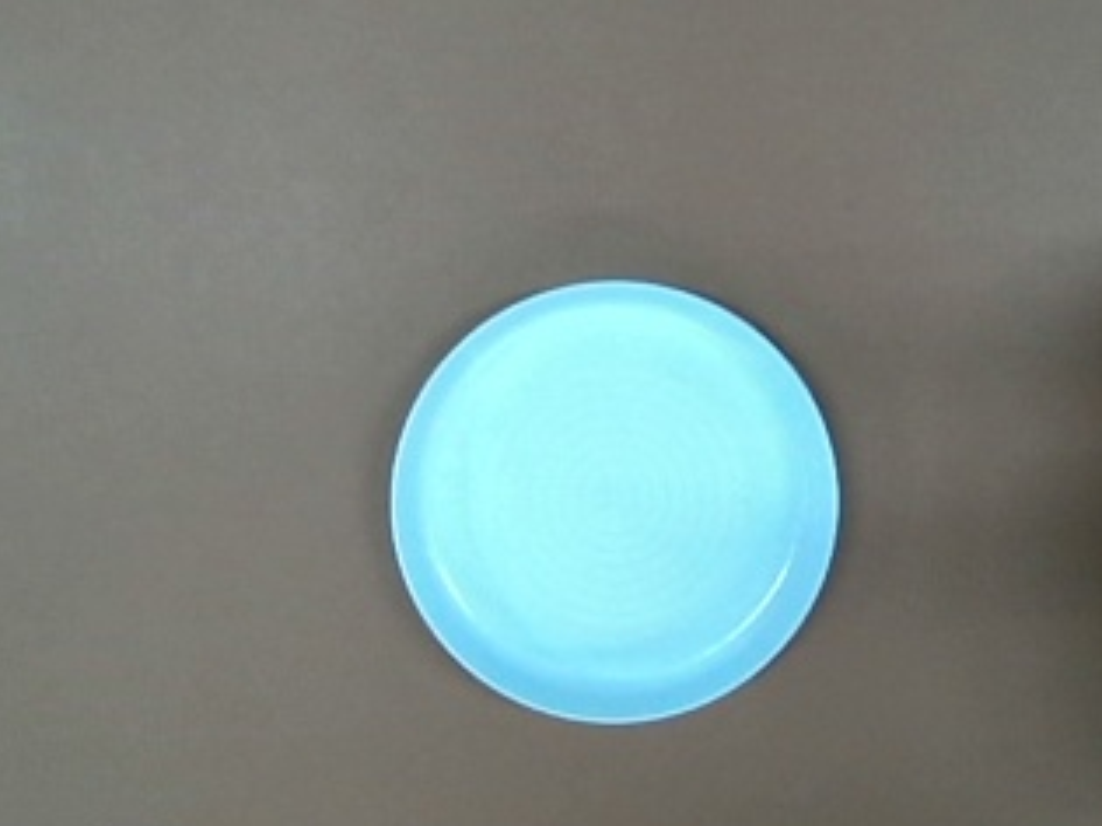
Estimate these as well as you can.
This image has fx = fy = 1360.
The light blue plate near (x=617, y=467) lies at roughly 0.575 metres from the camera.
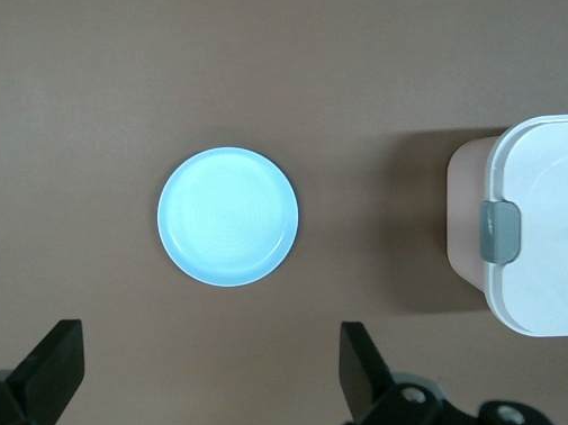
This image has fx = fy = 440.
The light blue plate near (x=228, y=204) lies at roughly 0.588 metres from the camera.
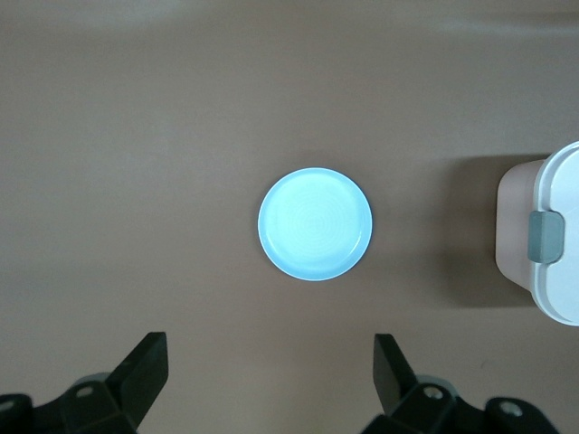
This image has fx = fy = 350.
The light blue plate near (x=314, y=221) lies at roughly 0.585 metres from the camera.
